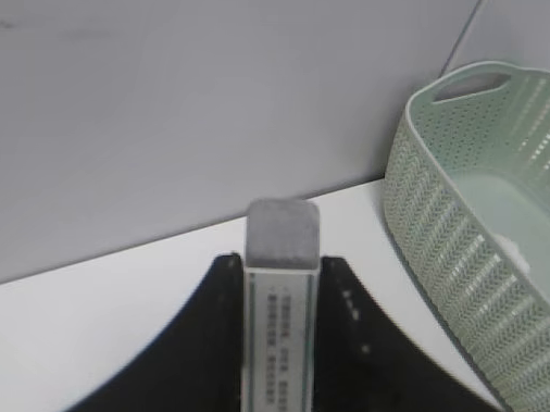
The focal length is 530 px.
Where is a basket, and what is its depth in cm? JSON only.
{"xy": [500, 182], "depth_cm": 40.5}
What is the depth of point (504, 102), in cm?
36.7
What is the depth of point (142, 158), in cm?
26.8
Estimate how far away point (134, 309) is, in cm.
29.4
